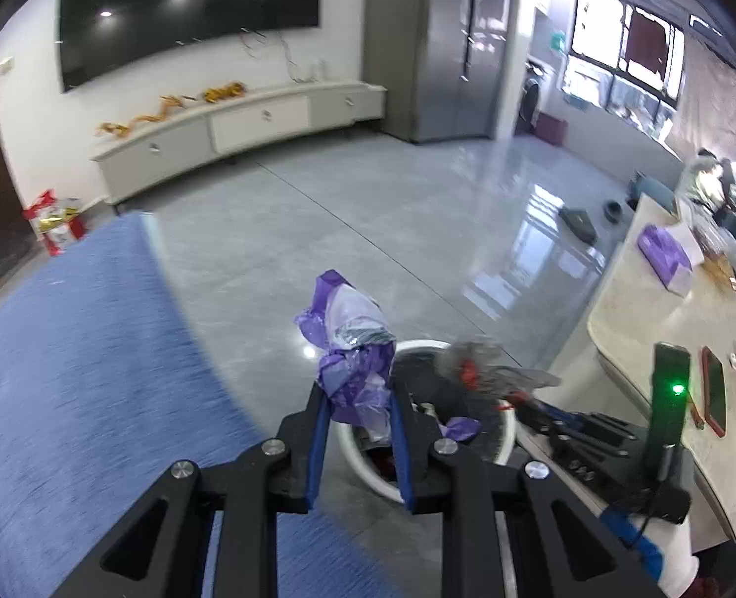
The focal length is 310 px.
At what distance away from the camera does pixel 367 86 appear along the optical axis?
1.641 metres

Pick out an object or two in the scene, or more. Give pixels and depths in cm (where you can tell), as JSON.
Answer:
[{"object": "purple box", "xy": [664, 254]}, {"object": "cream table", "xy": [646, 323]}, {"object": "white TV cabinet", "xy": [236, 125], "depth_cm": 130.0}, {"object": "white trash bin", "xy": [364, 459]}]

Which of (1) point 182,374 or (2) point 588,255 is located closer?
(1) point 182,374

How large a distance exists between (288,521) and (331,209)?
116.7cm

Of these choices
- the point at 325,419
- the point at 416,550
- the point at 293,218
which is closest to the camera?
the point at 325,419

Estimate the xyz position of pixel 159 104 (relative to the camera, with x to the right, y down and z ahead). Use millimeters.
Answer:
(-1112, -1071, 1091)

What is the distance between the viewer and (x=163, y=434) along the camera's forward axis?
0.479 feet

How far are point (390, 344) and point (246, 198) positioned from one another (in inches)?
53.00

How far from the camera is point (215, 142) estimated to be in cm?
128.6

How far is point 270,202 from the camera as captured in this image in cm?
121.7

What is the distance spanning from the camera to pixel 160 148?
1088mm

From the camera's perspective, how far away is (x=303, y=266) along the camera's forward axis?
938mm

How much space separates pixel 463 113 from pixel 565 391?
7.076ft

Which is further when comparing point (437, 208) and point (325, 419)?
point (437, 208)

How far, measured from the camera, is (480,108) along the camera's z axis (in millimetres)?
1922

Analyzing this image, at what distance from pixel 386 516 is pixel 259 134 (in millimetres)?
1748

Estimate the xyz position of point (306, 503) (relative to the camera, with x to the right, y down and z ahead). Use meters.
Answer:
(-0.015, 0.050, 0.061)

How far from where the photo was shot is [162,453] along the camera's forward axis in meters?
0.138
